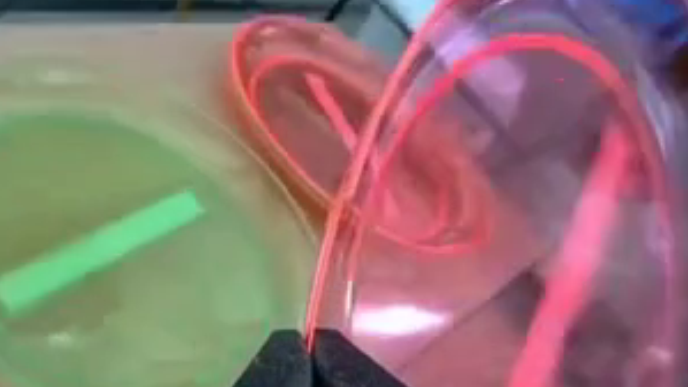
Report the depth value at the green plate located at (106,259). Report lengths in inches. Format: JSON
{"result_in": 9.3}

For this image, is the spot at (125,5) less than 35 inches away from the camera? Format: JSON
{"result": false}

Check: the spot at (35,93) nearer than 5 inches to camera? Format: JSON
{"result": false}

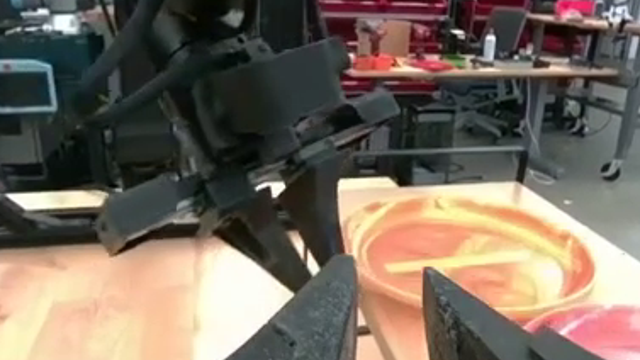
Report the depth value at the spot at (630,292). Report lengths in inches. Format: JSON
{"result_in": 12.5}

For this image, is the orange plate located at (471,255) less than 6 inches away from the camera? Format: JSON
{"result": false}

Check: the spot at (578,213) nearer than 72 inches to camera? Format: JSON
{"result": false}

